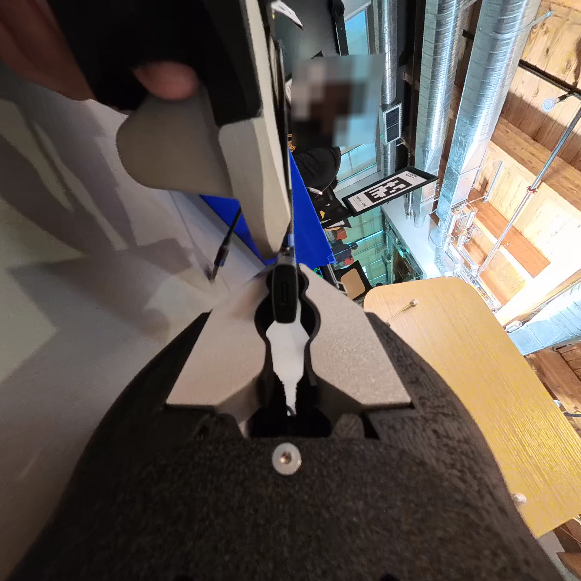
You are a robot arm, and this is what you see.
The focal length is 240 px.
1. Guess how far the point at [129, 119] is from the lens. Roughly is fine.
Depth: 0.09 m.
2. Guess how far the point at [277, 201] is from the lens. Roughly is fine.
Depth: 0.09 m.
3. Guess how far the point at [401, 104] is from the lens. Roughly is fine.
Depth: 4.68 m.
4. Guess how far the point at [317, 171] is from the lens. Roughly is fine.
Depth: 1.16 m.
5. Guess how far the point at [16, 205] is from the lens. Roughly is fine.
Depth: 0.09 m.
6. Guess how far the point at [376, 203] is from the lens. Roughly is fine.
Depth: 0.92 m.
